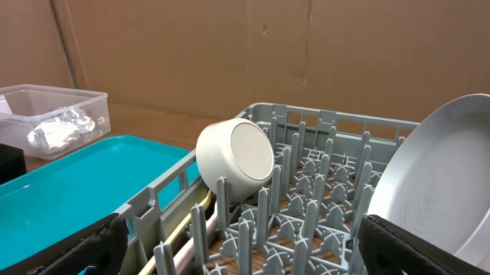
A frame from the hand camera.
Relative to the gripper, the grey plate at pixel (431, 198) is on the right.
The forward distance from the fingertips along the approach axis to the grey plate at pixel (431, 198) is 11.7 centimeters.
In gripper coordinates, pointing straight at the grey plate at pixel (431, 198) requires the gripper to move down.
